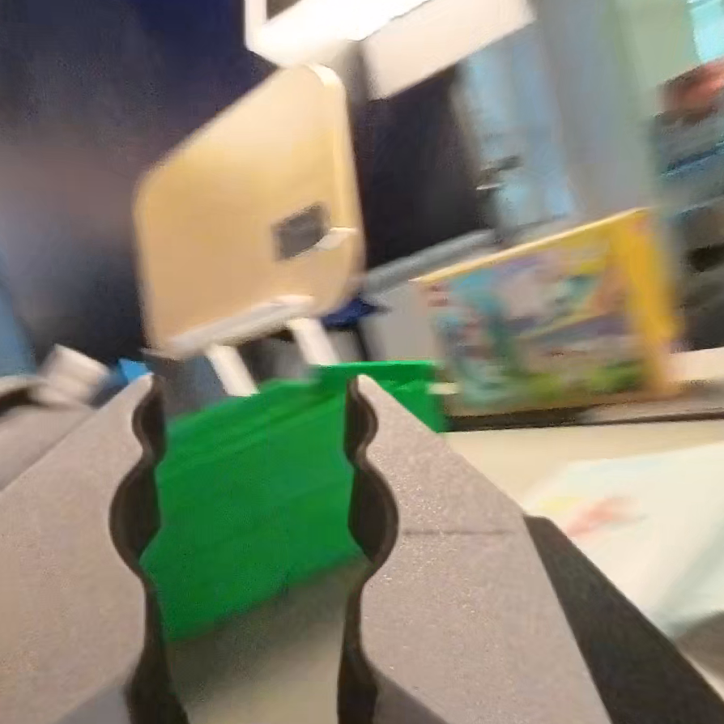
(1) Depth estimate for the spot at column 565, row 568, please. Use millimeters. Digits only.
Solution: 87
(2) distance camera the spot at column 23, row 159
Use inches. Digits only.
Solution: 60.4
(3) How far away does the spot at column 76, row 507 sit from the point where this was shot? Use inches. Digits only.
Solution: 3.5
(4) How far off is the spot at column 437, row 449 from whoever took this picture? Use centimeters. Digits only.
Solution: 11.1
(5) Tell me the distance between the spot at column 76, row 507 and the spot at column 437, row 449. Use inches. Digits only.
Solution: 2.3
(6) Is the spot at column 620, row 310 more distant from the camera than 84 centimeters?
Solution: nope
